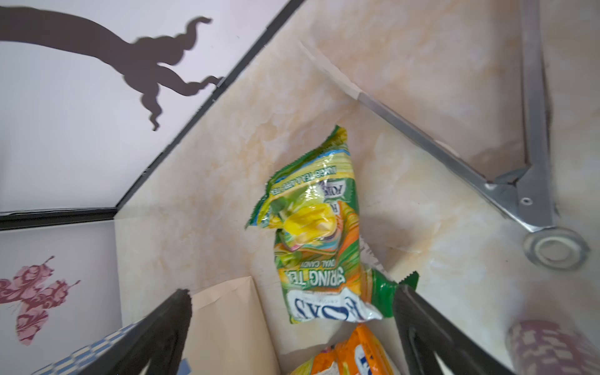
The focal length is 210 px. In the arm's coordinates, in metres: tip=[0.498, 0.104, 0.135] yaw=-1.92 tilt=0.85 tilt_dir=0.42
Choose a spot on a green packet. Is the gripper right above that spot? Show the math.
Green packet: at (332, 287)
Where the gripper would land: (349, 268)
Gap right in the image ≈ -0.017 m
Gap up in the image ≈ -0.018 m
Image right, in the arm's axes = (cos(yaw), sin(yaw)) = (cos(-1.92), sin(-1.92)) = (-0.342, -0.940)
Image up, in the arm's axes = (-sin(yaw), cos(yaw)) = (0.940, -0.342)
Move = gap right · image right + gap up · image up = -0.017 · (-0.342, -0.940) + (-0.018) · (0.940, -0.342) = (-0.011, 0.022) m
Target = tip + move = (0.498, 0.104) + (-0.011, 0.022) = (0.487, 0.126) m
Distance to move = √((-0.011)² + 0.022²) = 0.025 m
Lined up (within 0.02 m)? 0.025 ≥ 0.02, so no
